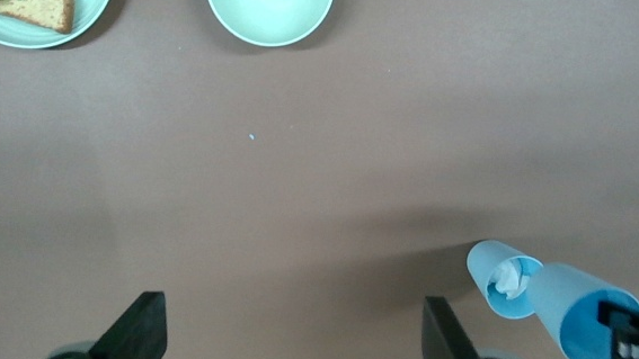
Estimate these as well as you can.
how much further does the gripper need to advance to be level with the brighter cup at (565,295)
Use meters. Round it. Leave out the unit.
0.22
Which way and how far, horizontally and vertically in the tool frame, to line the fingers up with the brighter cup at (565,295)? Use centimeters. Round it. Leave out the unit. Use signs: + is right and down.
[+23, +8]
